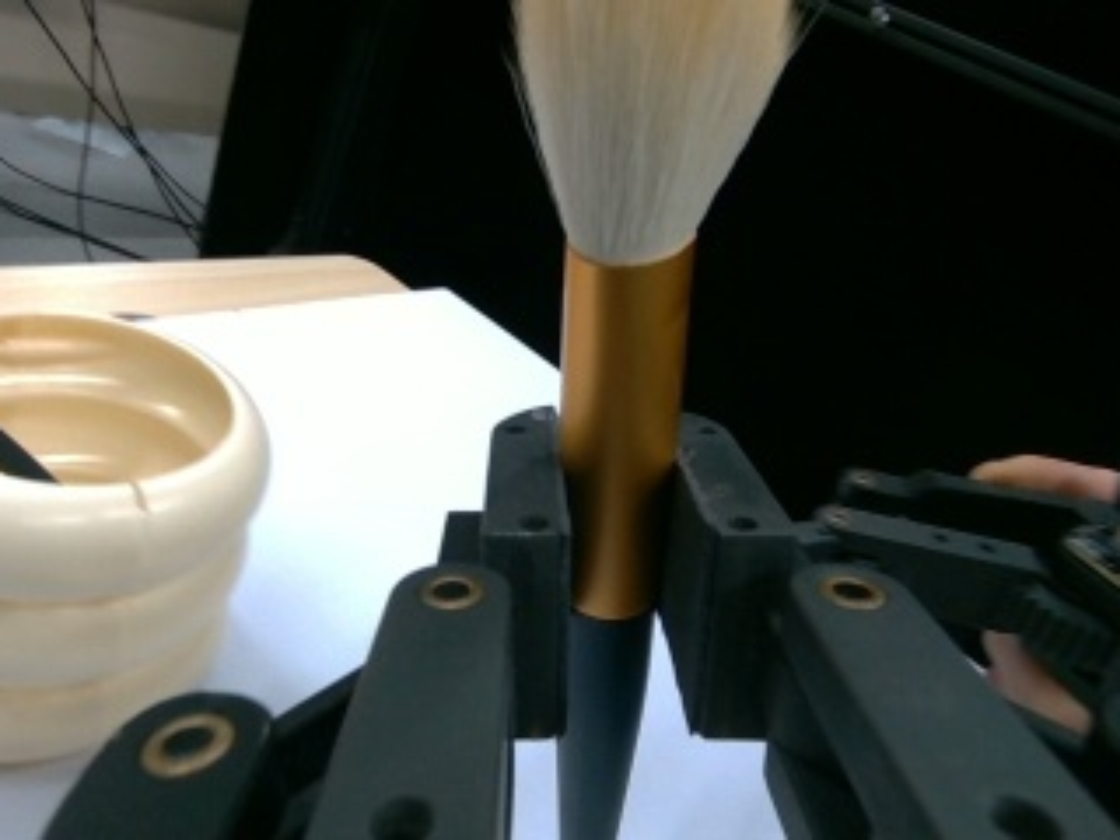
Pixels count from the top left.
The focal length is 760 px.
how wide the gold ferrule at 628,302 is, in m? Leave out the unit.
0.014
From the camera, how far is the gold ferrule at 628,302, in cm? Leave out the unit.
8.2
